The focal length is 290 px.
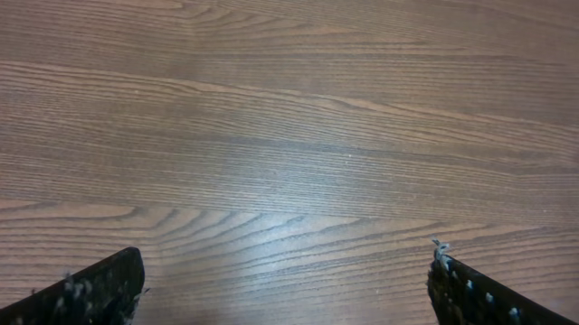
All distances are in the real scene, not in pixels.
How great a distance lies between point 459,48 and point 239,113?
14.71 inches

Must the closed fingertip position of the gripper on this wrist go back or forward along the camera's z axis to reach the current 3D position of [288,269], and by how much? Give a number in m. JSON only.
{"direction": "forward", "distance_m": 0.224}

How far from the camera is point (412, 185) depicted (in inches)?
14.90

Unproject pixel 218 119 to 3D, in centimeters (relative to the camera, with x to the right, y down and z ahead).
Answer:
(-8.8, -5.4, 35.9)

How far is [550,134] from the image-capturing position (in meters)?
0.449

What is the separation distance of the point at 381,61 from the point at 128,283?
1.420ft

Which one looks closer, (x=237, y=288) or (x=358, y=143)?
(x=237, y=288)

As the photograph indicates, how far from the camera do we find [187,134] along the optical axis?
13.61 inches

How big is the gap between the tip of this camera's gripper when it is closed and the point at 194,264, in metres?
0.242

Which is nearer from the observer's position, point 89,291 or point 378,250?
point 89,291

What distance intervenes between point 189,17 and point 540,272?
1.871ft

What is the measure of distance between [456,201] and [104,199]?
1.381 feet

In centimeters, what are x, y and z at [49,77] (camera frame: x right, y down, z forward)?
(-28.0, -10.0, 33.8)

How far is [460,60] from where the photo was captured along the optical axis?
462 mm

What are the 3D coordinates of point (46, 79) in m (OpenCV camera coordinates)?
(-0.282, -0.097, 0.336)

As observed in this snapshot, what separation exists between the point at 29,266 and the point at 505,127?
0.612 metres

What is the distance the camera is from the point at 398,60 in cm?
44.0

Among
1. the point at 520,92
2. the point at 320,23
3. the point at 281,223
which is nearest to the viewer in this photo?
the point at 281,223

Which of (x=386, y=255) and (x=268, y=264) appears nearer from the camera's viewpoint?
(x=268, y=264)

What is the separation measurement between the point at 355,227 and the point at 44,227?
328 millimetres

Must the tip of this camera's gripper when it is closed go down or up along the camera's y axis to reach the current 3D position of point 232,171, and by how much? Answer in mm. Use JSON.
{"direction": "up", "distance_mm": 25}

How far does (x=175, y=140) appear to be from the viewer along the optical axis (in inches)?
13.44

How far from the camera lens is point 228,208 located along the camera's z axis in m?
0.328

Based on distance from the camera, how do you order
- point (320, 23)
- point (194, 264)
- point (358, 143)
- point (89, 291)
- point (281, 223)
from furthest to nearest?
point (320, 23) > point (358, 143) > point (281, 223) > point (194, 264) > point (89, 291)

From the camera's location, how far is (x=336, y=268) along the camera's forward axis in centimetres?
32.9

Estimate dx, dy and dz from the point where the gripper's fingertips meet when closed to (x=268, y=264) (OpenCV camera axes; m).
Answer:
(-0.023, 0.076, 0.222)

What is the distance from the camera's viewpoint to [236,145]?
35.2cm
